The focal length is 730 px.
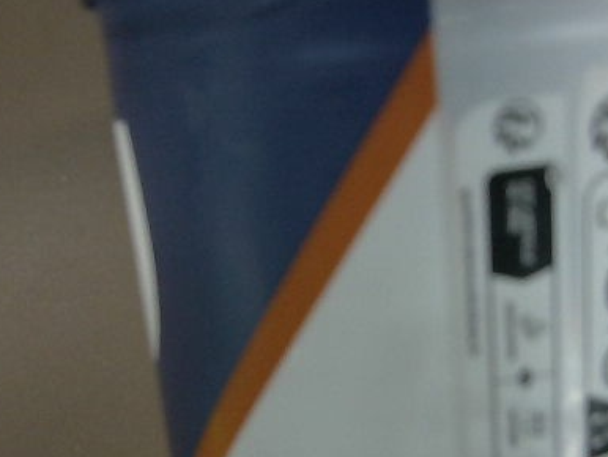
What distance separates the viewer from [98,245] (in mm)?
174

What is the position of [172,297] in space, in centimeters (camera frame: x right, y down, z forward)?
(-1.8, 0.9, 10.2)

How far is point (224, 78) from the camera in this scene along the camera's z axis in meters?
0.089

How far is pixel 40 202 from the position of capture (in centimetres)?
17.3

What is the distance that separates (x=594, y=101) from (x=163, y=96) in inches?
2.25

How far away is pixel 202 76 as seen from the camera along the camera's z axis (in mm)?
91

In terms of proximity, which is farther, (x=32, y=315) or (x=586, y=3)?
(x=32, y=315)

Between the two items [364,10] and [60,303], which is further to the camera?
[60,303]

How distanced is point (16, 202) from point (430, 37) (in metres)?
0.122

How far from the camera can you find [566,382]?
0.304ft

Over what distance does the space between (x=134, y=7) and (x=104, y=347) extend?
0.096 meters

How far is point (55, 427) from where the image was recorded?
0.174m

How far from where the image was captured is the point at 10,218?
173mm

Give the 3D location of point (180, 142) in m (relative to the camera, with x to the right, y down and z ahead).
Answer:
(-0.015, -0.011, 0.094)

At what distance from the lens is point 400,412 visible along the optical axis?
8.5 centimetres

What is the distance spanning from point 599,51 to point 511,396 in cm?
4.8

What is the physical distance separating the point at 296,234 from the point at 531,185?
29 mm

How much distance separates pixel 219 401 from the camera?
0.095 metres

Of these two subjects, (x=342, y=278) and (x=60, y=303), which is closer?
(x=342, y=278)

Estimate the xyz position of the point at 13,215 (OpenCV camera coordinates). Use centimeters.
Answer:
(-6.5, -0.3, 17.3)

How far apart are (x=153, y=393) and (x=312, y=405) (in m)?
0.096
